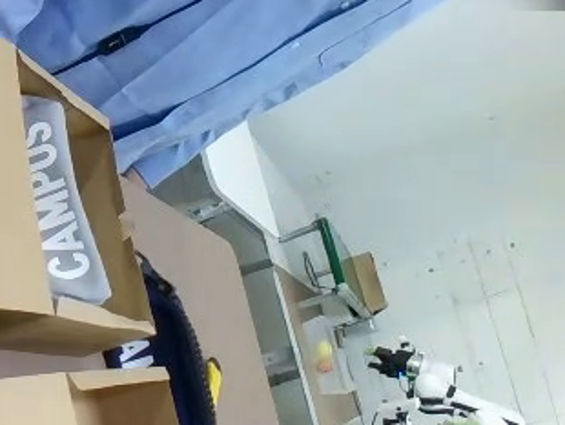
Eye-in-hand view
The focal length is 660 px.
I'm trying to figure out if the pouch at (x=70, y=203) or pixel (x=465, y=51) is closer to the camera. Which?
the pouch at (x=70, y=203)
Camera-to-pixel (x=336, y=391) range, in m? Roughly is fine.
approx. 2.5 meters
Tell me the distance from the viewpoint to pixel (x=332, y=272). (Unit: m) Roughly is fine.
approx. 2.3 meters
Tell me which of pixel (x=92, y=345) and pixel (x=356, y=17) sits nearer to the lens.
pixel (x=92, y=345)
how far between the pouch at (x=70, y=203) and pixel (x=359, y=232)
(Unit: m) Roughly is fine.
approx. 3.3 meters
